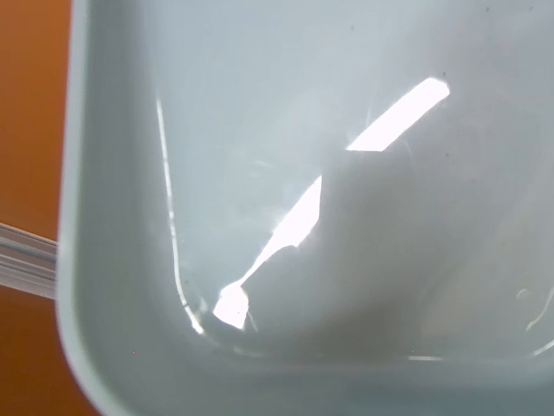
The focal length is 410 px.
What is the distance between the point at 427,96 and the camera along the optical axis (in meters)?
0.089

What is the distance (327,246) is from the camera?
96 millimetres

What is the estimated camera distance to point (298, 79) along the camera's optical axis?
0.098 meters

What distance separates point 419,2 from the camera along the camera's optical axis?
9.0cm

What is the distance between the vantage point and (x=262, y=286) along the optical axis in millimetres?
100

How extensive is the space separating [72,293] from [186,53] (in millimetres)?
54

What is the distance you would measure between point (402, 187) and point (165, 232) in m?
0.056

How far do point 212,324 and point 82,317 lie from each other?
28 mm

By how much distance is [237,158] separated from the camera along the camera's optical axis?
102 millimetres

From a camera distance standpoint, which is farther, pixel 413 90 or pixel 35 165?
pixel 35 165

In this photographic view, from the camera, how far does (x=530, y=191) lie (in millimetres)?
82

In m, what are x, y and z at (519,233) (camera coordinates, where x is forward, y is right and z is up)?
(0.083, 0.055, -0.006)

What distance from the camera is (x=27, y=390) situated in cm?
51.4

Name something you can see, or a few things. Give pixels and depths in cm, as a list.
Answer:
- dustpan (384, 137): 9.2 cm

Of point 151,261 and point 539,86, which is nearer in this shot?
point 539,86

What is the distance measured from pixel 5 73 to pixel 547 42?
1.529 feet

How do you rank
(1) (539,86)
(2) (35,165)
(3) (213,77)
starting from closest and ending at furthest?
(1) (539,86) < (3) (213,77) < (2) (35,165)

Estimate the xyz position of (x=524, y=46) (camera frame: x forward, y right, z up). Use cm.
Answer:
(8.3, 5.6, 3.5)
